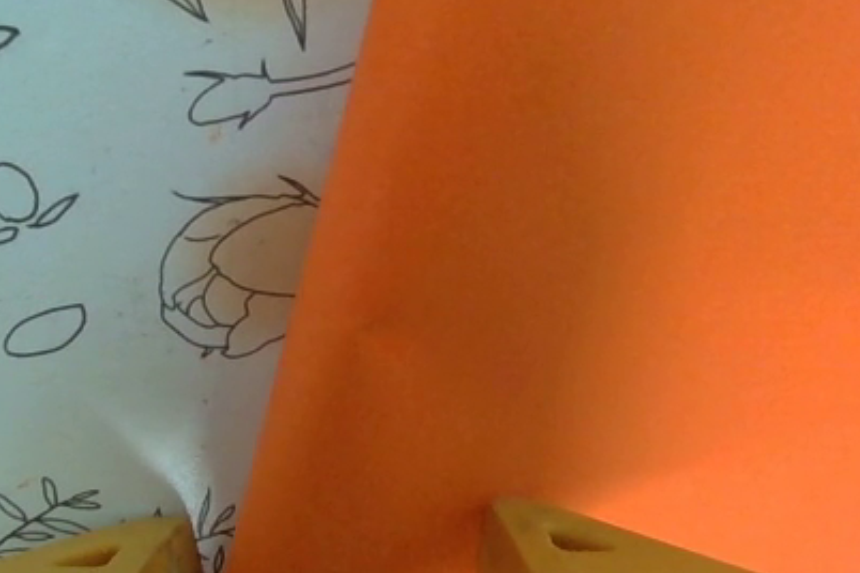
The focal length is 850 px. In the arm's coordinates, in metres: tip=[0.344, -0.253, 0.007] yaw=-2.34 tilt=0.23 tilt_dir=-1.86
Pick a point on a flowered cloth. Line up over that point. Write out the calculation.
Flowered cloth: pixel (99, 456)
Where the gripper would land: (329, 544)
Gap right in the picture: about -0.024 m
Gap up in the picture: about 0.015 m
Picture right, in the arm's axes = (cos(yaw), sin(yaw)) = (cos(-2.34), sin(-2.34)) = (-0.696, -0.718)
Picture up, in the arm's axes = (-sin(yaw), cos(yaw)) = (0.718, -0.696)
Move = gap right * picture right + gap up * picture up = -0.024 * (-0.696, -0.718) + 0.015 * (0.718, -0.696) = (0.027, 0.007) m
Goal = tip + move = (0.344, -0.253) + (0.027, 0.007) = (0.371, -0.246) m
Length of the move = sqrt(0.027^2 + 0.007^2) = 0.028 m
Lined up to begin with (within 0.02 m)? 0.028 >= 0.02, so no
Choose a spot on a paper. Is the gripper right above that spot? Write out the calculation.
Paper: pixel (640, 144)
Where the gripper would land: (329, 544)
Gap right in the picture: about 0.031 m
Gap up in the picture: about 0.044 m
Picture right, in the arm's axes = (cos(yaw), sin(yaw)) = (cos(-2.34), sin(-2.34)) = (-0.696, -0.718)
Picture up, in the arm's axes = (-sin(yaw), cos(yaw)) = (0.718, -0.696)
Move = gap right * picture right + gap up * picture up = 0.031 * (-0.696, -0.718) + 0.044 * (0.718, -0.696) = (0.010, -0.053) m
Goal = tip + move = (0.344, -0.253) + (0.010, -0.053) = (0.354, -0.306) m
Length of the move = sqrt(0.010^2 + (-0.053)^2) = 0.054 m
Lined up (within 0.02 m)? 0.054 >= 0.02, so no
